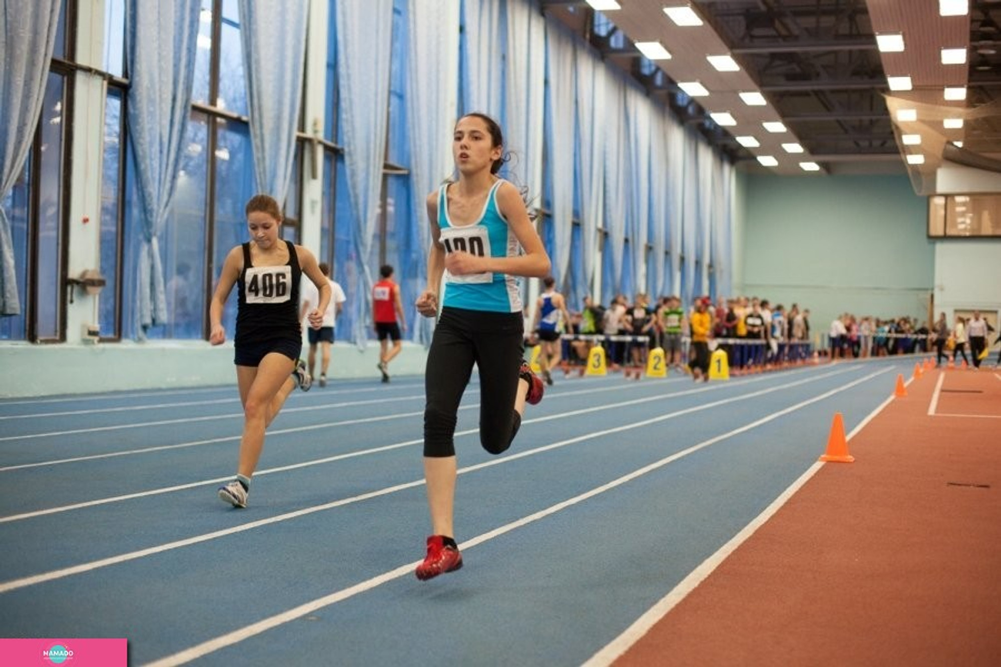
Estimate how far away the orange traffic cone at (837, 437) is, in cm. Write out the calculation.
Opposite edges: (840, 413), (825, 462)
True size: about 38.0 cm
Apparent size = sqrt((840 - 825)^2 + (462 - 413)^2) = 51 px
Focal length: about 1240 px
Depth = focal length * true size / apparent size = 1240 * 38.0 / 51 = 923.9 cm
